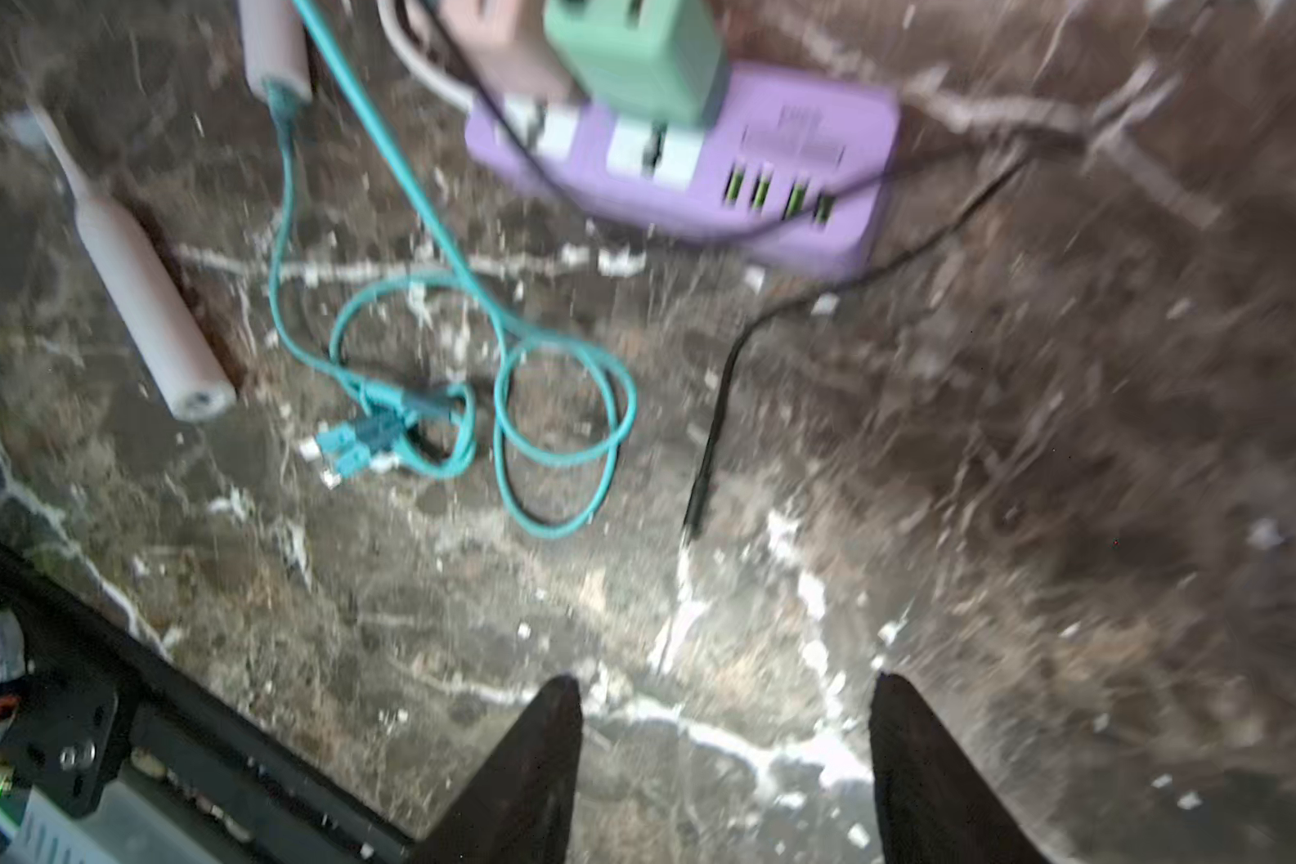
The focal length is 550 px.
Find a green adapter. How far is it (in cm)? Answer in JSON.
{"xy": [636, 27], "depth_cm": 14.8}
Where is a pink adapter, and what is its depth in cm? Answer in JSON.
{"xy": [491, 1], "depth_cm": 15.8}
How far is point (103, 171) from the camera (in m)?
0.313
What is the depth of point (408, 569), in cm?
24.5
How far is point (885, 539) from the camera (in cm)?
19.4
